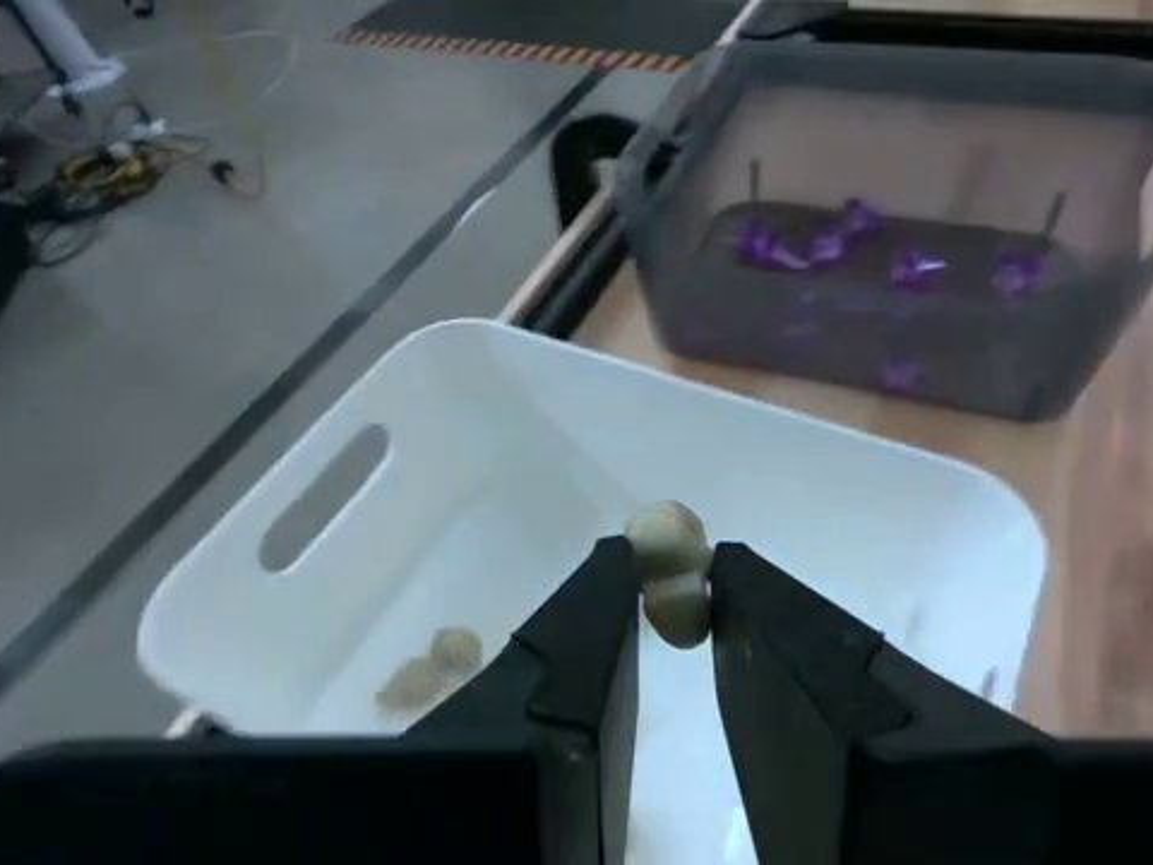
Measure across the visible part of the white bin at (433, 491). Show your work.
Real size ~ 20.9 cm
Opposite edges: (209, 535), (1020, 500)
Apparent size = sqrt((1020 - 209)**2 + (535 - 500)**2) = 812 px
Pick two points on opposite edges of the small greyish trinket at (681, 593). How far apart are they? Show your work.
Real size ~ 2.0 cm
Opposite edges: (659, 503), (695, 647)
Apparent size = sqrt((695 - 659)**2 + (647 - 503)**2) = 148 px
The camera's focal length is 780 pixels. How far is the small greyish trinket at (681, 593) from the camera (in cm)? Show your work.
Depth = focal length * real size / apparent size = 780 * 2.0 / 148 = 10.5 cm
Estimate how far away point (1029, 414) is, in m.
0.294
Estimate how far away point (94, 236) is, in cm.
223.8
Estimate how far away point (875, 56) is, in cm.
35.2
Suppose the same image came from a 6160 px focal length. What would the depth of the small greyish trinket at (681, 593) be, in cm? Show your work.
Depth = focal length * real size / apparent size = 6160 * 2.0 / 148 = 83.2 cm
